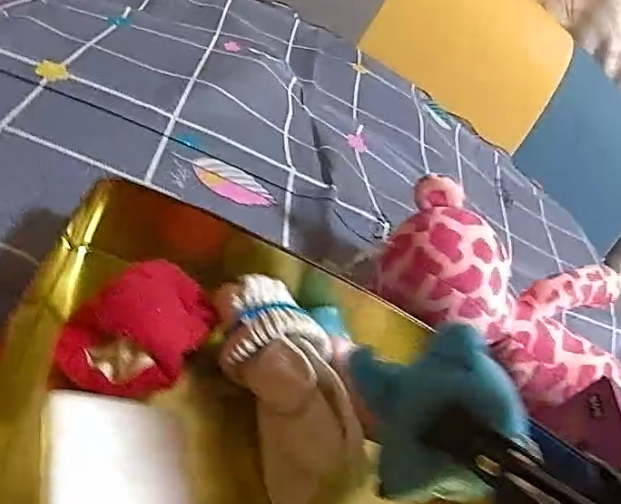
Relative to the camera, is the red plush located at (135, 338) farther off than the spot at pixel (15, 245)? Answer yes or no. No
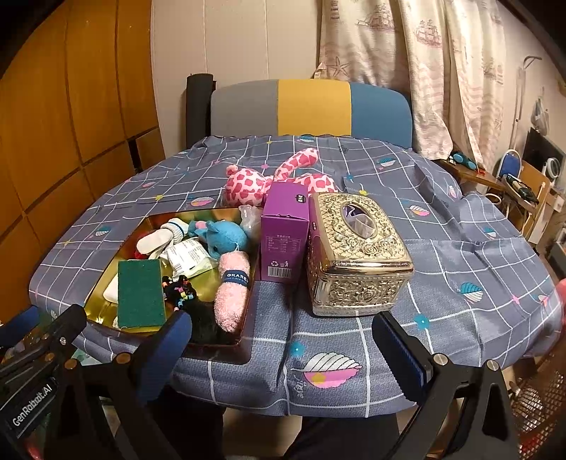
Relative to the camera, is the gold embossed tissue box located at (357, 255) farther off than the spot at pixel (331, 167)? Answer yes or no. No
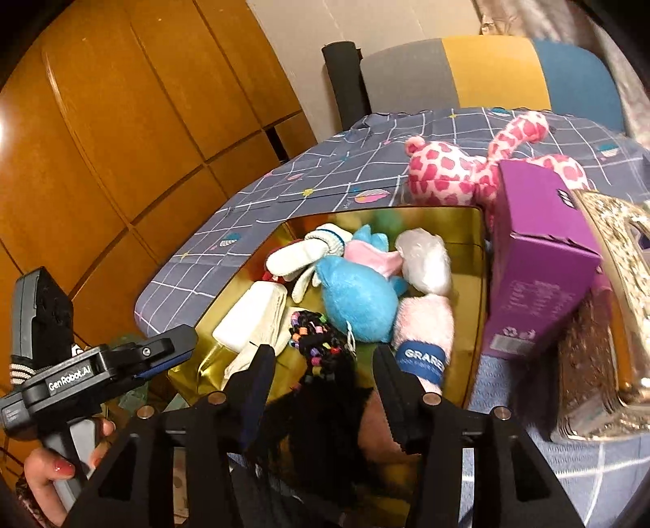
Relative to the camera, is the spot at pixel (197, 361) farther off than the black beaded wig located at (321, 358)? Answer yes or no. Yes
